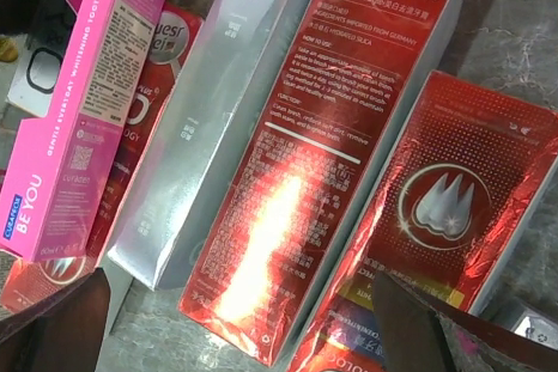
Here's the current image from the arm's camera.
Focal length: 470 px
(1) Would cropping away the left half of this picture keep the part of the red Muesrgtei carton at (x=382, y=14) in view?
Options: no | yes
Solution: yes
(2) Suppose the red Muesrgtei carton at (x=382, y=14) and a cup placed at the exact middle of the image trade positions. Which way does the cup travel, left or right?
Options: right | left
Solution: right
